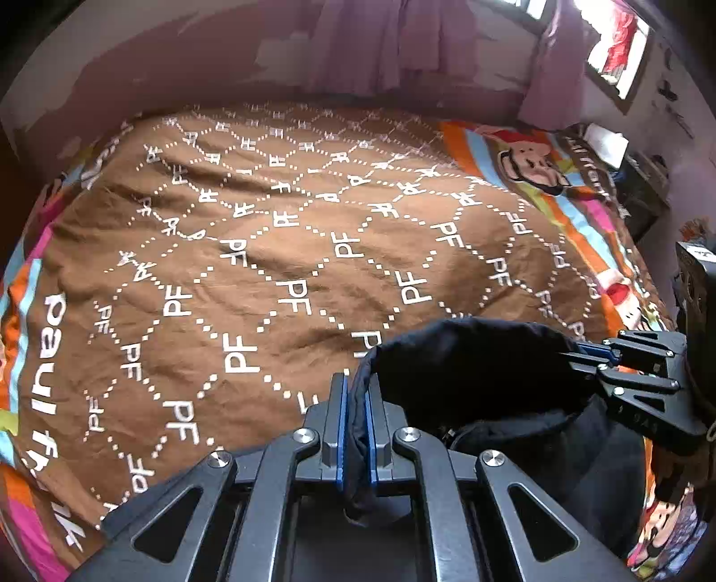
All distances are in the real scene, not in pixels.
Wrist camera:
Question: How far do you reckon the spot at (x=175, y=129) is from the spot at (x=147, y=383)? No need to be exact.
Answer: 0.43 metres.

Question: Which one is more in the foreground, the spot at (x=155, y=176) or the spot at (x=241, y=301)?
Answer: The spot at (x=241, y=301).

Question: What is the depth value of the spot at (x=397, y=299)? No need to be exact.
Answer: 0.23 metres.

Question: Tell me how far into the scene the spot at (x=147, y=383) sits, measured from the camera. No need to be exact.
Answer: 0.16 metres.

